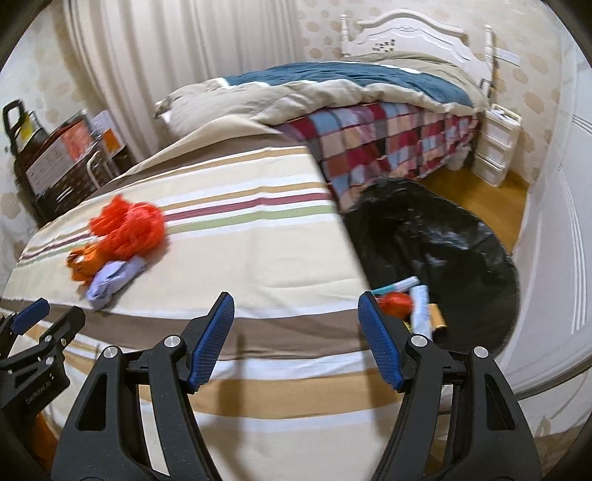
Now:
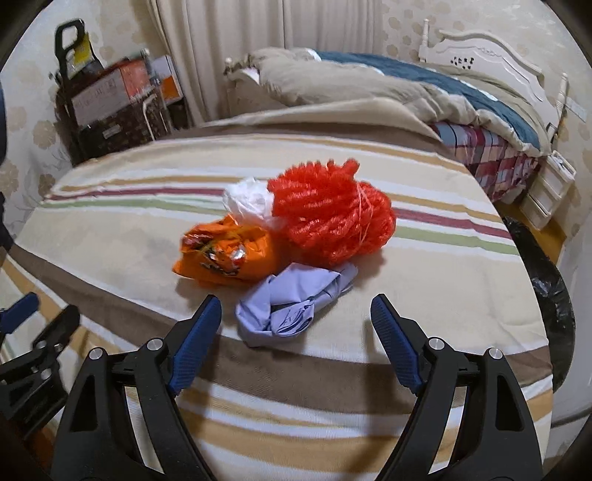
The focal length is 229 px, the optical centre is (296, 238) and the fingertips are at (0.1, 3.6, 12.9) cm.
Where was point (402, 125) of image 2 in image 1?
[235, 134]
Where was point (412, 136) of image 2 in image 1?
[249, 140]
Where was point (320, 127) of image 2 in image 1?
[181, 159]
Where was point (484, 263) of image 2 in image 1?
[257, 233]
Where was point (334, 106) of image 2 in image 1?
[182, 141]
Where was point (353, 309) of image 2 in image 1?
[141, 284]
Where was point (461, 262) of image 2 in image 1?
[232, 237]
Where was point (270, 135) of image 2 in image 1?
[144, 179]
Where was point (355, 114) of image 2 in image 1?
[197, 141]
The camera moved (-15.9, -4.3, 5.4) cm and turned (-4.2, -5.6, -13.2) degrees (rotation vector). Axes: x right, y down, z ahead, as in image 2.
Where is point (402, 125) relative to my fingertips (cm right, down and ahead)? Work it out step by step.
In image 1: (235, 134)
Lens distortion: too large to triangulate
Depth by eye ≈ 25.0 cm
Right of the camera ≈ 13.8 cm
Down from the camera ≈ -14.8 cm
From the fingertips = (right, down, depth) − fingertips = (13.8, -14.8, 25.0) − (0.1, 3.6, 12.9) = (13.7, -18.4, 12.1) cm
Between the fingers? no
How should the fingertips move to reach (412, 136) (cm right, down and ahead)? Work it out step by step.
In image 1: (249, 140)
Lens distortion: too large to triangulate
Depth by eye ≈ 25.2 cm
Right of the camera ≈ 15.2 cm
Down from the camera ≈ -13.5 cm
From the fingertips = (right, down, depth) − fingertips = (15.2, -13.5, 25.2) − (0.1, 3.6, 12.9) = (15.1, -17.1, 12.3) cm
Between the fingers? no
